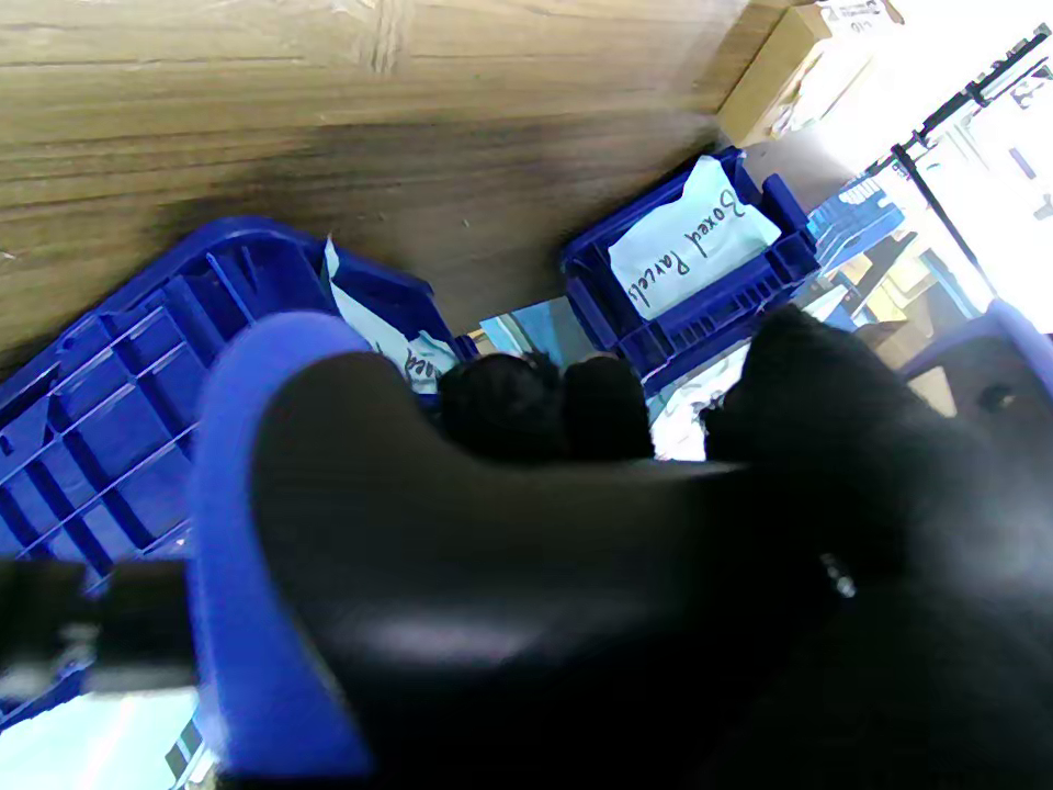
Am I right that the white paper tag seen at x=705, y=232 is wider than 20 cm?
No.

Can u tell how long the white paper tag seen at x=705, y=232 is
12.2 cm.

